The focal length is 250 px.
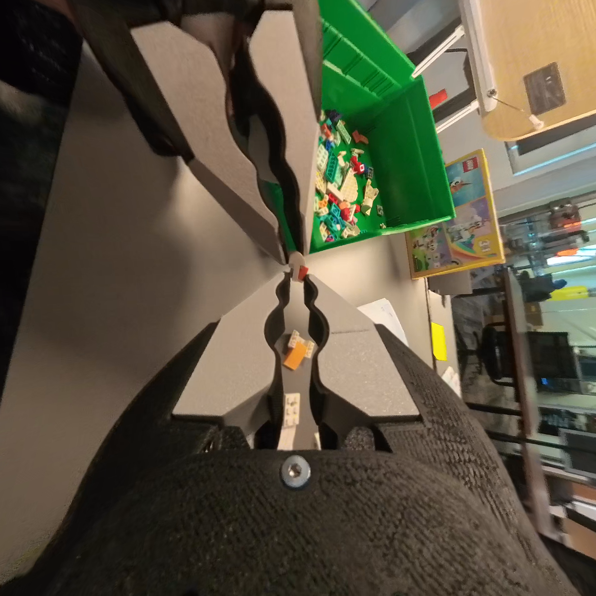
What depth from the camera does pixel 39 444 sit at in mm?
124

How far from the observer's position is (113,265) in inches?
6.17

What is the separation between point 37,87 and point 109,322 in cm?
16.4

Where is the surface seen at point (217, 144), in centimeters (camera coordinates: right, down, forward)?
(-3.4, -6.3, 10.4)

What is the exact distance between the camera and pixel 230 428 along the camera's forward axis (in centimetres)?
6.1

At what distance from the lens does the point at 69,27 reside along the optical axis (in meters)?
0.159

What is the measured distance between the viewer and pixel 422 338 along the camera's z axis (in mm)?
495

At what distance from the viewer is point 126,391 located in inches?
6.00

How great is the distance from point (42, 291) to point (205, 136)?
4.74 inches

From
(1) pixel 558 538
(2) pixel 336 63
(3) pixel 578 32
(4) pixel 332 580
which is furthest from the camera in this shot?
(1) pixel 558 538

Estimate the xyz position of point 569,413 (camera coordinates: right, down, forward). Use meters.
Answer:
(5.038, 2.143, 4.646)

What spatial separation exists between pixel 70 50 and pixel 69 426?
0.234 m

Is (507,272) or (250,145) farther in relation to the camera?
(507,272)

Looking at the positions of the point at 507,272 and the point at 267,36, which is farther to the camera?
the point at 507,272

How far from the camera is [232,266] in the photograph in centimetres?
21.7

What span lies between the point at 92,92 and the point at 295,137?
0.505 feet

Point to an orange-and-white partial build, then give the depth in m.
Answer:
[296,351], 0.244 m

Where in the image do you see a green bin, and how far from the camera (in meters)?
(416, 155), 0.393 meters

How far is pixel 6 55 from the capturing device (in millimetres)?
156

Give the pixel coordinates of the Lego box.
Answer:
(458, 222)

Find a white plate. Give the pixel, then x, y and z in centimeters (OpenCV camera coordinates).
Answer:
(291, 409), at (-0.5, 9.3, 20.7)
